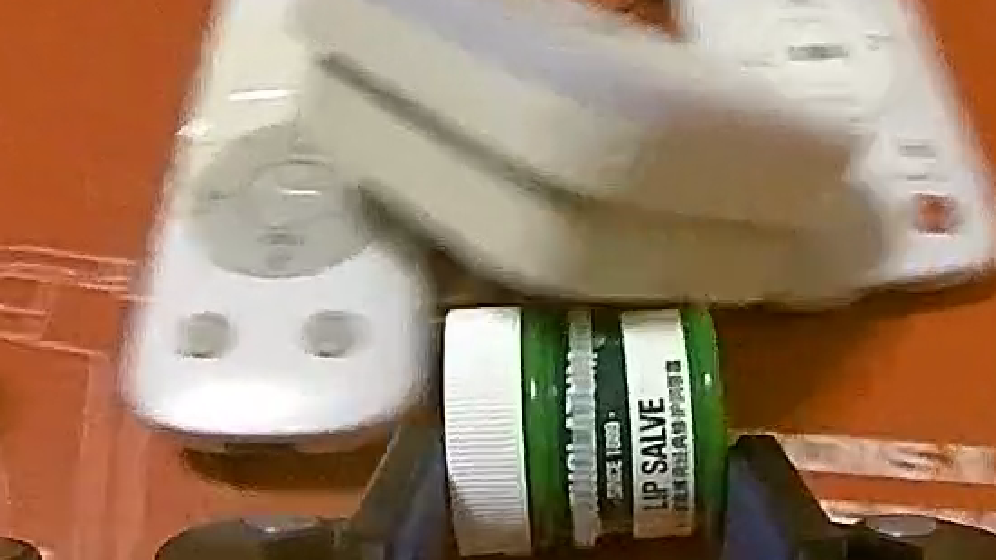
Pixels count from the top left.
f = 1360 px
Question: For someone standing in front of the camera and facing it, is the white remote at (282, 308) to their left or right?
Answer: Right

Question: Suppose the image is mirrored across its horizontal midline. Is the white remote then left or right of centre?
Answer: Left

